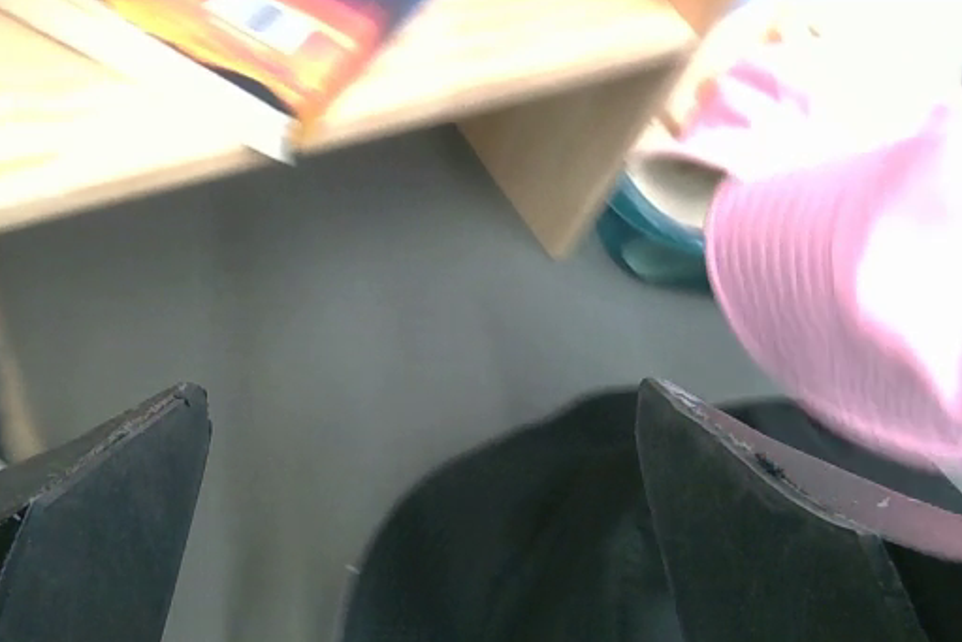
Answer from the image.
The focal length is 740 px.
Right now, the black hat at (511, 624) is 15.5 cm from the gripper tips.
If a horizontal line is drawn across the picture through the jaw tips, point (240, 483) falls below it.
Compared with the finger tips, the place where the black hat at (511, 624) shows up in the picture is lower.
